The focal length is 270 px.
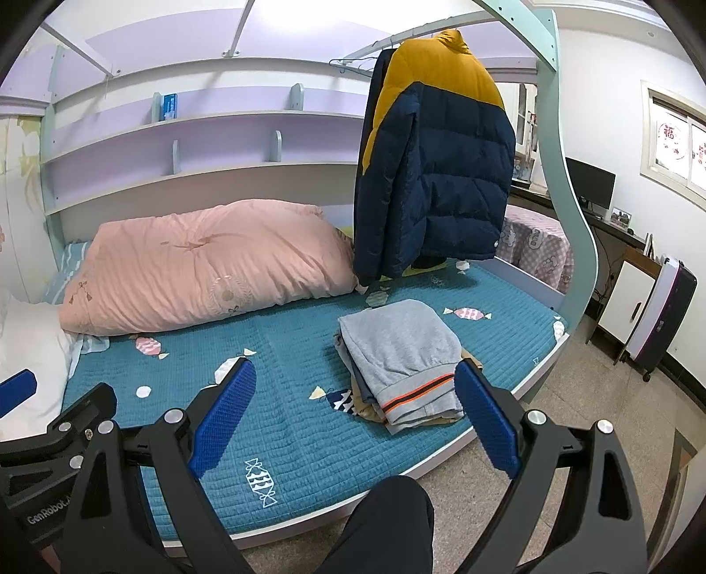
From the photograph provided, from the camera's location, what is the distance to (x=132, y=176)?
84.0 cm

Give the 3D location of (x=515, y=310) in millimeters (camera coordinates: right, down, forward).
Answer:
(602, 80, 890)

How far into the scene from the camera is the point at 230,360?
0.626 meters

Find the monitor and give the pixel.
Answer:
(589, 180)

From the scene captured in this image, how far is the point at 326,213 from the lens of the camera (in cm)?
142.6

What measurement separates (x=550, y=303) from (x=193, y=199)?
1.586 meters

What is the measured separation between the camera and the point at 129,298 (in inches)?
22.22

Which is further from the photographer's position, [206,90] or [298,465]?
[206,90]

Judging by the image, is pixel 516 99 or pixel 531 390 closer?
pixel 531 390

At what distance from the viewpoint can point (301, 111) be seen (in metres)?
1.017

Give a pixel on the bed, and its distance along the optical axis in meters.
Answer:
[308,445], 0.444 meters

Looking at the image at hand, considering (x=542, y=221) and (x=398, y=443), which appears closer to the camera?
(x=398, y=443)

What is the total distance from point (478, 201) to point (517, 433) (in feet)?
2.908

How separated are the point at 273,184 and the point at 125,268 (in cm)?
80.5

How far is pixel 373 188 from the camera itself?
0.644 m

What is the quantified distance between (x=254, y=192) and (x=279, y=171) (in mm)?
154

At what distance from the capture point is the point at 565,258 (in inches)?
36.52

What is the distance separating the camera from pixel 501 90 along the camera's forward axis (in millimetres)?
1386

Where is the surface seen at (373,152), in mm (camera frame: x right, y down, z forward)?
(48, -332, 605)
